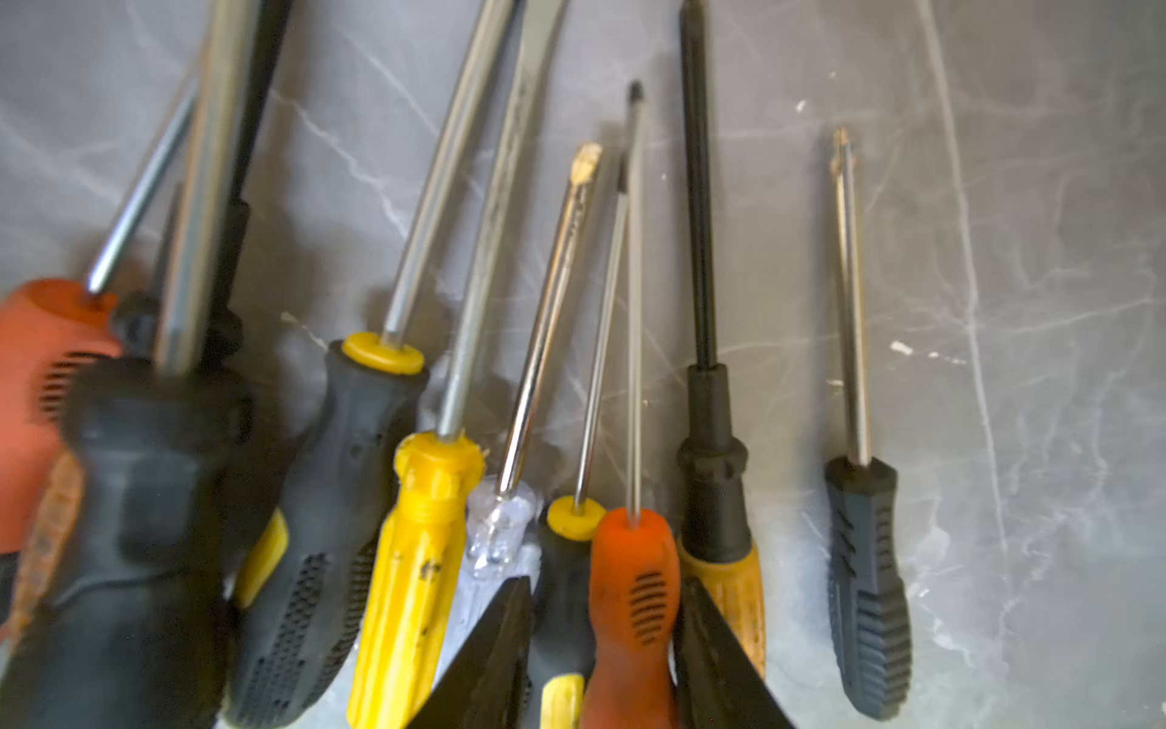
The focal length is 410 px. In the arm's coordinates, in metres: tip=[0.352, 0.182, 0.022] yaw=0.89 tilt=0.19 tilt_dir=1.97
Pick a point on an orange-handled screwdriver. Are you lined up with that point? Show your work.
Orange-handled screwdriver: pixel (636, 600)
Where the gripper would land: (591, 599)
Error right in the picture ≈ 0.008 m
Error up in the picture ≈ 0.012 m
Picture right, in the arm's axes = (cos(yaw), sin(yaw)) = (cos(0.89), sin(0.89)) = (0.629, 0.777)
Picture up, in the arm's axes = (-sin(yaw), cos(yaw)) = (-0.777, 0.629)
Move = error right × picture right + error up × picture up = 0.008 × (0.629, 0.777) + 0.012 × (-0.777, 0.629) = (-0.004, 0.014) m
New position = tip + move = (0.352, 0.182) + (-0.004, 0.014) = (0.348, 0.196) m
Distance to move = √((-0.004)² + 0.014²) = 0.015 m
Lined up (within 0.02 m)? 0.015 < 0.02, so yes
